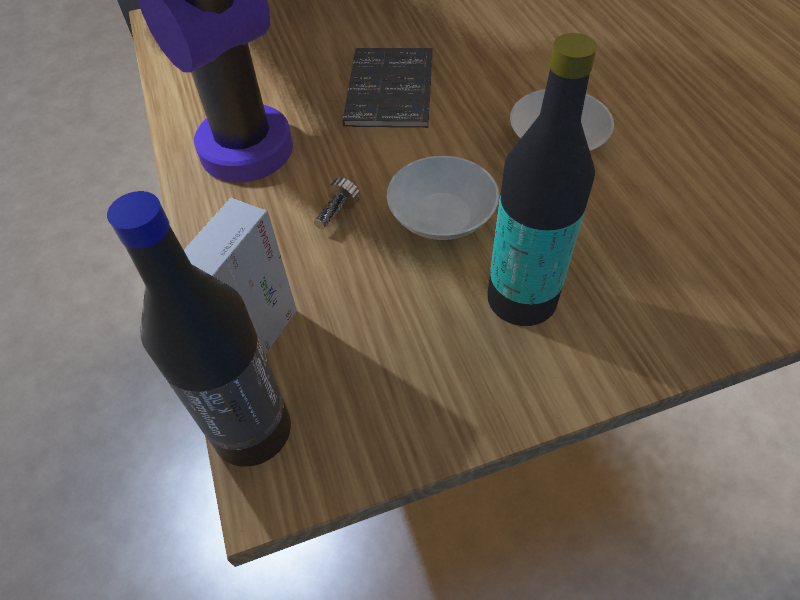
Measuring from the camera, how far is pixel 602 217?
750 millimetres

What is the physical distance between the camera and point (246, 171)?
78.8 cm

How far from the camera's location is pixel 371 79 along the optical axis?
35.68 inches

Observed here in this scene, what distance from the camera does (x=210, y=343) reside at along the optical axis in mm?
430

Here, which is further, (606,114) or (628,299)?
(606,114)

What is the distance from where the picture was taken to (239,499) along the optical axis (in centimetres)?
56.6

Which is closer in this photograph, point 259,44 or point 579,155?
point 579,155

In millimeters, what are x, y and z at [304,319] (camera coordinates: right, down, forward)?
(-103, 21, 678)

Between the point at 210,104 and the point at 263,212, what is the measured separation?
26.0cm

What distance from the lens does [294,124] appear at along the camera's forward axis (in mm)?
870

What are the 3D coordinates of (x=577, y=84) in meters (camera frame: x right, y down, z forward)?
(0.127, -0.155, 0.452)

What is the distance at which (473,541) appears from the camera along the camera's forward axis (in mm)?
1150

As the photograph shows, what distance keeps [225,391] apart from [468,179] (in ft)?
1.393

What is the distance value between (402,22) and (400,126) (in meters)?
0.258

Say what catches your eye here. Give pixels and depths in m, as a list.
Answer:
- bolt [340,199]: 0.748 m

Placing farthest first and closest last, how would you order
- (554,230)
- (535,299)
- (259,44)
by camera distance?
1. (259,44)
2. (535,299)
3. (554,230)

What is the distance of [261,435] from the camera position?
54.7 centimetres

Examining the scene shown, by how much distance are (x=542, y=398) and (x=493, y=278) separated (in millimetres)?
129
